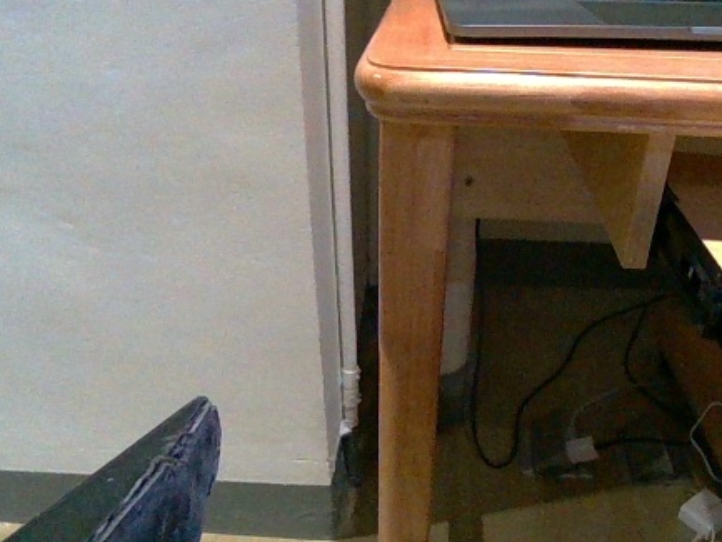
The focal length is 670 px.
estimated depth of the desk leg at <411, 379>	41.5 cm
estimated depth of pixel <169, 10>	61.9 cm
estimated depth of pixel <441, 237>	36.1 cm
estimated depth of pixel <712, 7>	41.4 cm
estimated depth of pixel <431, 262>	36.9 cm
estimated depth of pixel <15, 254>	75.9 cm
